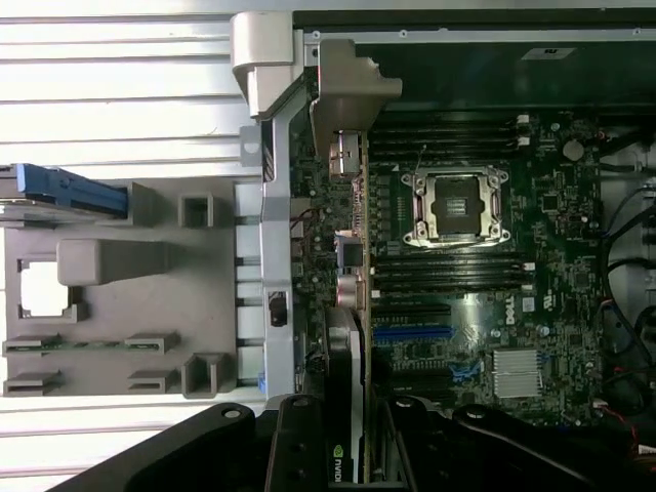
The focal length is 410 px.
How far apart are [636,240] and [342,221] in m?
0.30

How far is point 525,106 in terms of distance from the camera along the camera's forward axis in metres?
0.37

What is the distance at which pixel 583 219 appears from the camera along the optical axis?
0.37 m

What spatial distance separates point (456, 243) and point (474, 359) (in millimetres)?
112

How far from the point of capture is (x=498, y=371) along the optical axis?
1.240ft

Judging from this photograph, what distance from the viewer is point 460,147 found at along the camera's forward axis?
379 millimetres

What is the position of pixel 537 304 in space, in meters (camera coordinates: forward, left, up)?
(0.384, -0.202, -0.052)

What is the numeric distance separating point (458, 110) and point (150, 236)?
0.32 metres

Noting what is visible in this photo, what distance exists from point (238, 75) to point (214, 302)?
0.23 m

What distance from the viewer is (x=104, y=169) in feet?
1.29

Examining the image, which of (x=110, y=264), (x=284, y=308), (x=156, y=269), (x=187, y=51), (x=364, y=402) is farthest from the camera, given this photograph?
(x=187, y=51)

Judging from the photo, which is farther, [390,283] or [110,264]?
[390,283]

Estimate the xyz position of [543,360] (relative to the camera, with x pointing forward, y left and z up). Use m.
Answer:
(0.384, -0.208, -0.105)

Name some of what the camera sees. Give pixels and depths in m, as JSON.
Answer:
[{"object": "black links", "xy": [220, 442], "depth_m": 0.090}]

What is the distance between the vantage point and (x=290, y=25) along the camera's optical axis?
0.23 metres

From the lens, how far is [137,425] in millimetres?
396

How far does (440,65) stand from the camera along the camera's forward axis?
269mm

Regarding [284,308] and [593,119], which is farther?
[593,119]
